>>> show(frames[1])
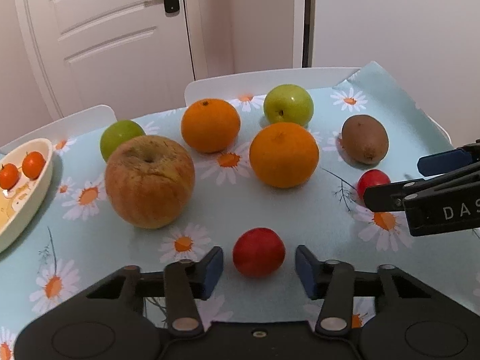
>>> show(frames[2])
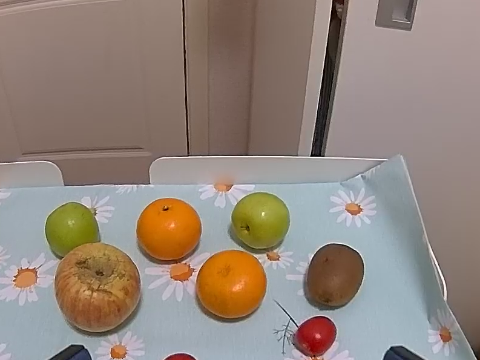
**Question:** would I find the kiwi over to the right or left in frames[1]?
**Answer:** right

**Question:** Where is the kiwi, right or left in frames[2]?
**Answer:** right

